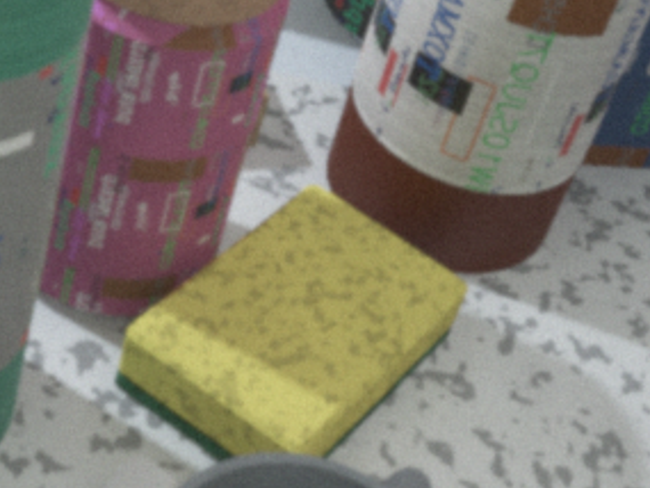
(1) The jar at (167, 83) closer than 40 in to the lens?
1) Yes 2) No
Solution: 1)
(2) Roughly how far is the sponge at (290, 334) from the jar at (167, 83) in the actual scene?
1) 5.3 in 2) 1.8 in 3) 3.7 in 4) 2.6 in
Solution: 3)
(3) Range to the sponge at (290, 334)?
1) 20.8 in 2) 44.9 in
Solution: 1)
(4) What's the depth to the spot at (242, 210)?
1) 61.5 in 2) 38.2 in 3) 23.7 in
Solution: 3)
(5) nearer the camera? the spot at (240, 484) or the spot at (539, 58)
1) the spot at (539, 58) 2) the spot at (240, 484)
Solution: 2)
